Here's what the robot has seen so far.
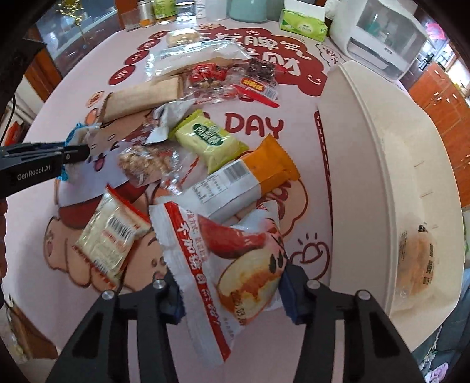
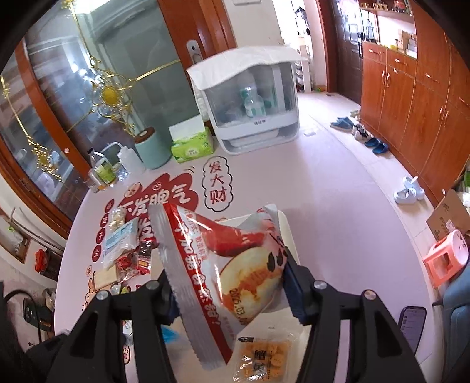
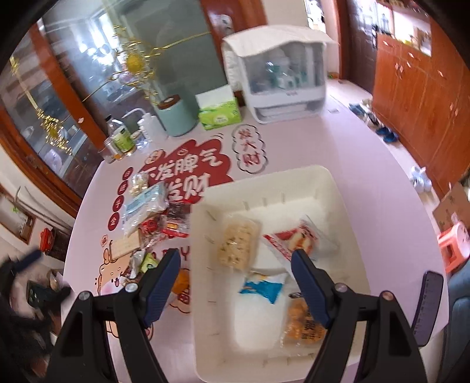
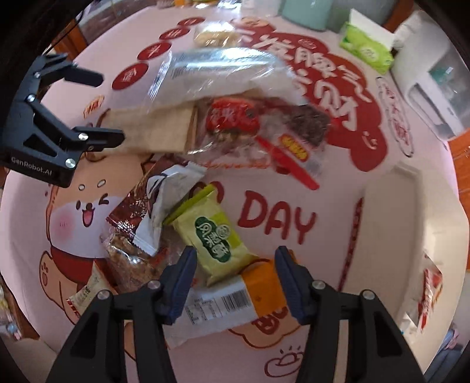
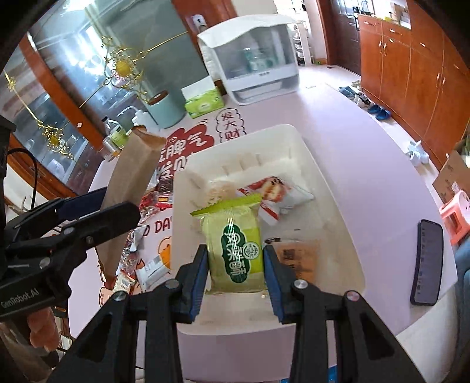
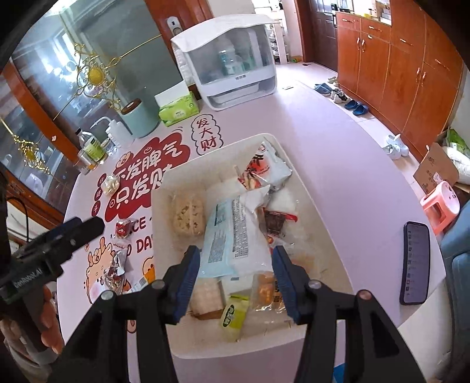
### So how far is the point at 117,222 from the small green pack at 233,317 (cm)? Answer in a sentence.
The estimated distance from the small green pack at 233,317 to the point at 117,222 is 34.3 cm.

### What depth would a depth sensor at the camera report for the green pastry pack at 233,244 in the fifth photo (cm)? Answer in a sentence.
The camera's distance to the green pastry pack at 233,244 in the fifth photo comes out to 11.0 cm.

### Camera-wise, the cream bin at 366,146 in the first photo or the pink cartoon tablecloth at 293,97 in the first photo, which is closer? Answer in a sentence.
Comparing the cream bin at 366,146 in the first photo with the pink cartoon tablecloth at 293,97 in the first photo, the nearer to the camera is the cream bin.

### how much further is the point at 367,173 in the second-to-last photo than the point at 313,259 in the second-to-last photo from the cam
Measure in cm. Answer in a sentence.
Taking the point at 313,259 in the second-to-last photo as the reference, the point at 367,173 in the second-to-last photo is farther away by 7.7 cm.

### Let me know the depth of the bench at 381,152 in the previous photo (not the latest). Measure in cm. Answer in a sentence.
The estimated depth of the bench at 381,152 in the previous photo (not the latest) from the camera is 30.3 cm.

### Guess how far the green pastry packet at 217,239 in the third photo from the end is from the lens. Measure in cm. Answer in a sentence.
Measured from the camera, the green pastry packet at 217,239 in the third photo from the end is 13.0 cm away.

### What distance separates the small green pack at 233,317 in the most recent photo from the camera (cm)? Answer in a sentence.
The small green pack at 233,317 in the most recent photo appears at a camera distance of 22.1 cm.

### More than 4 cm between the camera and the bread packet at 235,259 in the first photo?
yes

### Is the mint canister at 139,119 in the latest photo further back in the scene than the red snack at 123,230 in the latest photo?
yes

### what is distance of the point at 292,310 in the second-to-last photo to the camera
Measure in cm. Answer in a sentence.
The camera depth at the point at 292,310 in the second-to-last photo is 6.4 cm.

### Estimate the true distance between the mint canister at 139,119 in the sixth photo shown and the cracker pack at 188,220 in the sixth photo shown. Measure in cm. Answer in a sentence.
A string stretched from the mint canister at 139,119 in the sixth photo shown to the cracker pack at 188,220 in the sixth photo shown would measure 47.1 cm.

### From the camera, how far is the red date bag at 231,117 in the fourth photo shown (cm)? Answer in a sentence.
The red date bag at 231,117 in the fourth photo shown sits 13.5 cm from the camera.

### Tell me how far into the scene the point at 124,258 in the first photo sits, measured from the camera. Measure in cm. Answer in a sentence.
The camera is separated from the point at 124,258 in the first photo by 13.0 cm.

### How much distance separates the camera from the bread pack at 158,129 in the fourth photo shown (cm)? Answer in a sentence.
The range from the camera to the bread pack at 158,129 in the fourth photo shown is 14.5 cm.

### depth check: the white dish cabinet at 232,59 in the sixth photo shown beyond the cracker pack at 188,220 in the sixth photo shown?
yes

